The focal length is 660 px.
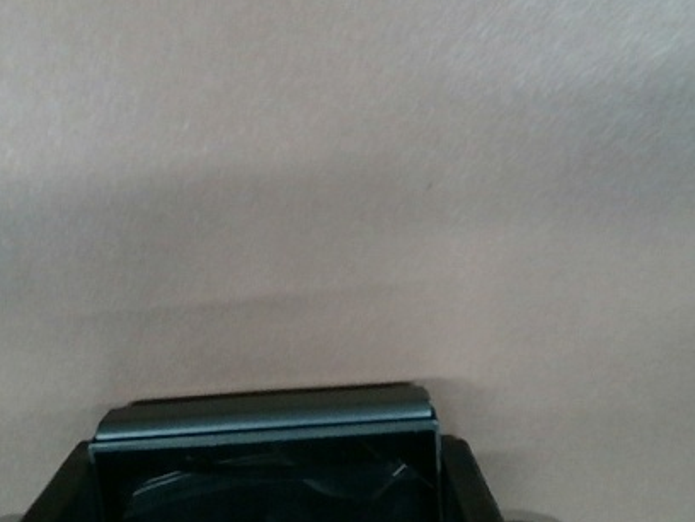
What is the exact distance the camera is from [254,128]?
0.456 ft

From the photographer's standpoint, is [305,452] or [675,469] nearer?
[305,452]

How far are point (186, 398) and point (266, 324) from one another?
0.99 inches

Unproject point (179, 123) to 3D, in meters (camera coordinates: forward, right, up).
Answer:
(0.138, -0.036, 0.029)

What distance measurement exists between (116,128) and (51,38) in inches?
0.92

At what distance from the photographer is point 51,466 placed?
152mm

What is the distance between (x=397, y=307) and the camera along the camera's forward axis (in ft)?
0.481

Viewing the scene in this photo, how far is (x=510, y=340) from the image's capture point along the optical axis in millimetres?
148

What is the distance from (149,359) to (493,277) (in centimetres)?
7.9

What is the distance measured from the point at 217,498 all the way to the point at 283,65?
0.090 meters

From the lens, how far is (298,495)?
0.134m

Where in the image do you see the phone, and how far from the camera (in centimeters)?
(266, 509), 13.4 centimeters

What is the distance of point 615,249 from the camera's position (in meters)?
0.145

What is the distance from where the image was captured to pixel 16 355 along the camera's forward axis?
0.147m

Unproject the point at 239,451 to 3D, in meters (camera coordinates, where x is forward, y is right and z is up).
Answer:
(0.132, -0.022, -0.038)

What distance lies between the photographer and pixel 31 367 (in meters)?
0.148
